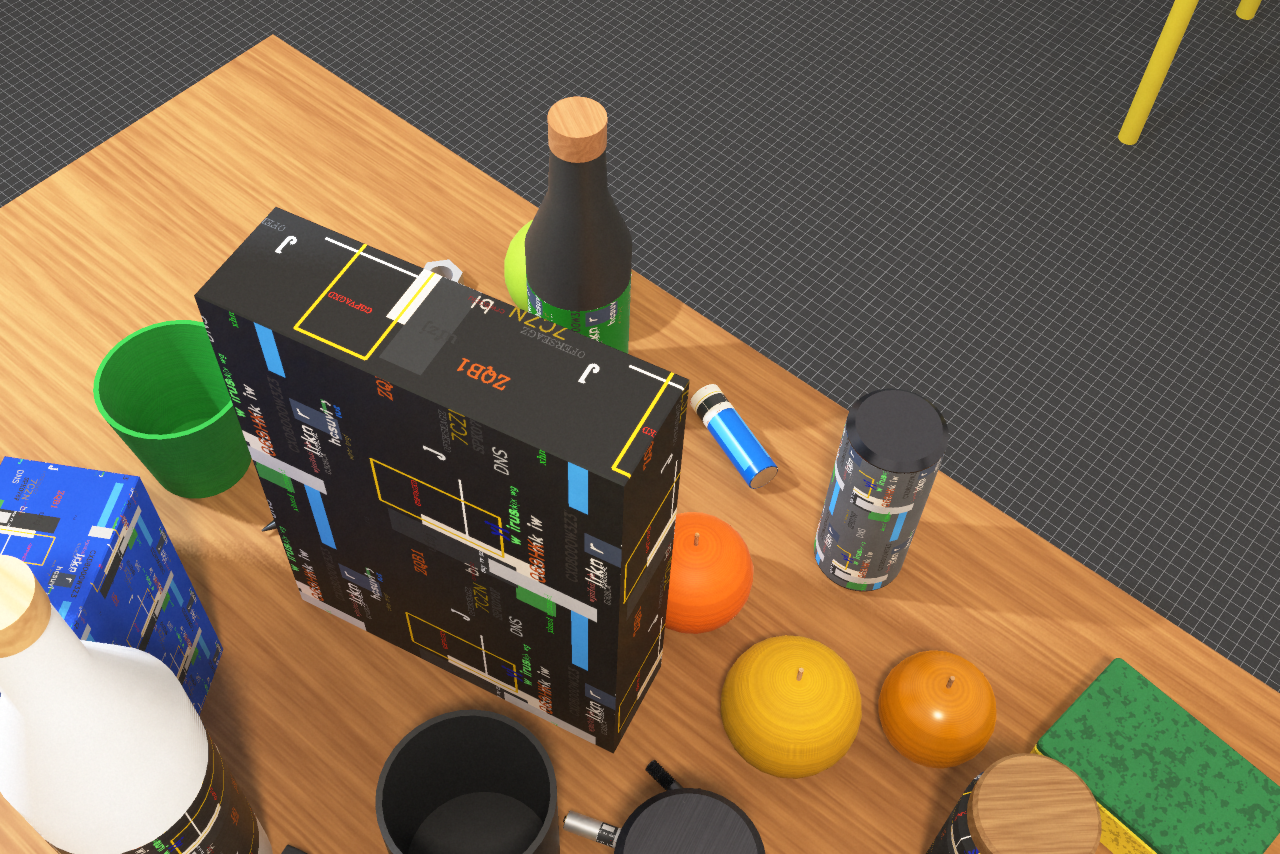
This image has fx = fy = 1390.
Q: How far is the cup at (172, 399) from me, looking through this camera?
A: around 84.0 centimetres
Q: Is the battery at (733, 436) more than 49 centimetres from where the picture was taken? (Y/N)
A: Y
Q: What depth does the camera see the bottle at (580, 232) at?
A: around 73.7 centimetres
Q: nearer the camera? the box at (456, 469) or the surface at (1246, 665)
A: the box at (456, 469)
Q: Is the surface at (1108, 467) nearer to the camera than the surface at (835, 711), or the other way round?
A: the surface at (835, 711)
